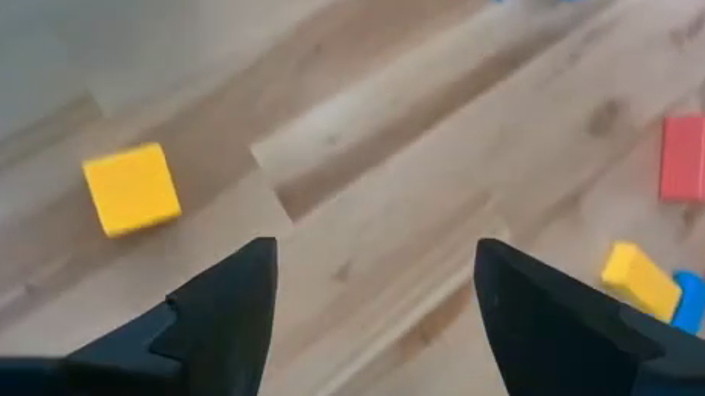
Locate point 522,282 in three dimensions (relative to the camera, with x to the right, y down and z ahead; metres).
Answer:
(0.030, 0.015, 0.088)

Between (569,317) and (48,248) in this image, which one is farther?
(48,248)

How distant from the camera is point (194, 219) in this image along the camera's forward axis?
0.783ft

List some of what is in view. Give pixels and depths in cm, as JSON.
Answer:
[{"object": "yellow cube", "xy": [130, 188], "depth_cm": 19.6}]

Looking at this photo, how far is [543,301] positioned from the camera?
0.267 feet

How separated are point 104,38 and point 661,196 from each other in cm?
37.5

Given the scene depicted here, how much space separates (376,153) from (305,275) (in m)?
0.08

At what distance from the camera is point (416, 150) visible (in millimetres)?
285

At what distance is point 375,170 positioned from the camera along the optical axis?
0.902 ft

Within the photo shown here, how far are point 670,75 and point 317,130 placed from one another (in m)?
0.28

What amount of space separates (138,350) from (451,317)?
0.26m

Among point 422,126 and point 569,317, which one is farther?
point 422,126

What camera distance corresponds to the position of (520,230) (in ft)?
1.04

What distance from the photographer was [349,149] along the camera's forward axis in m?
0.27

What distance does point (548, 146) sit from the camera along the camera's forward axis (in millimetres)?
323

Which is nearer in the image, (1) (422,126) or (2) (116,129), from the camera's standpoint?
(2) (116,129)

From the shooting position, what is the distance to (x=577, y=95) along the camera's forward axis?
0.33 m

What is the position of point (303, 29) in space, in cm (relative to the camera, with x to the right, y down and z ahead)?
(-2.6, -8.8, 25.4)
